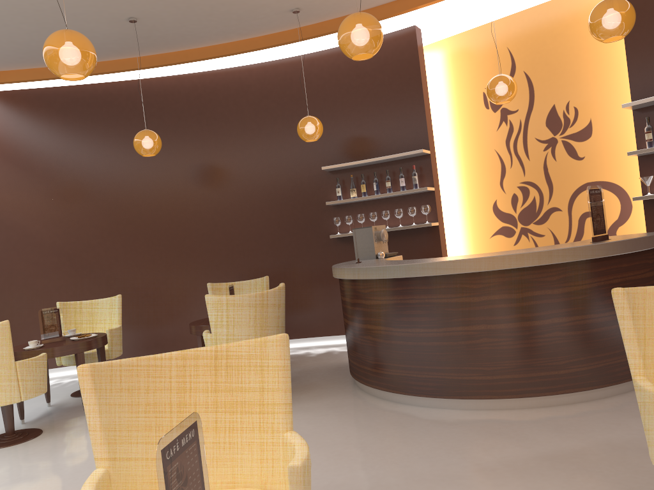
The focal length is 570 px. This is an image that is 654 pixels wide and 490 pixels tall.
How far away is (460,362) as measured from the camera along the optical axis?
13.4ft

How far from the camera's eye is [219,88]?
7.58 metres

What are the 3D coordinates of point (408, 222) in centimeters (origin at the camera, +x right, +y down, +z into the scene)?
(101, -27, 700)

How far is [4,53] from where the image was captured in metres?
6.72

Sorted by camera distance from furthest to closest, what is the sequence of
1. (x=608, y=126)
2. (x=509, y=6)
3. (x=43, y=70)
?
(x=43, y=70)
(x=509, y=6)
(x=608, y=126)

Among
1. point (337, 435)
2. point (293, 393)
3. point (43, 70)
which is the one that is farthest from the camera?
point (43, 70)

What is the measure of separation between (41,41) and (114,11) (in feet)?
3.81

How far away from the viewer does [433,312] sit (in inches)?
163

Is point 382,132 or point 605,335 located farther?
point 382,132

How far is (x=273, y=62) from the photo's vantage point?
748 cm

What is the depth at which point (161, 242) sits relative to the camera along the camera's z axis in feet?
24.9

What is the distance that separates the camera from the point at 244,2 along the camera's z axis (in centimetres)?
609

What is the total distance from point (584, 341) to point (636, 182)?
2.99m

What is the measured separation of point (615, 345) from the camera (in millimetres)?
4007

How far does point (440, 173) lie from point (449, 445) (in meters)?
4.74

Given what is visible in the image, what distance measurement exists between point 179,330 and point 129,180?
6.92 feet

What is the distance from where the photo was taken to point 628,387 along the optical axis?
161 inches

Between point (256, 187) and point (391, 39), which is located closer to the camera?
point (391, 39)

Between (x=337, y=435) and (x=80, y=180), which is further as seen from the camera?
(x=80, y=180)

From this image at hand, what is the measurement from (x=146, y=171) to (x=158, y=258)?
1175 mm

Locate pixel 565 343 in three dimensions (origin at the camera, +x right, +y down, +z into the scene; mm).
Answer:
(1656, 685, 3931)

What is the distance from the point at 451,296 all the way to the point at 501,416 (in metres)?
0.88

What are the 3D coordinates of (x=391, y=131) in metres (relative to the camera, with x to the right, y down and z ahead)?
(0.80, -1.41, 7.03)
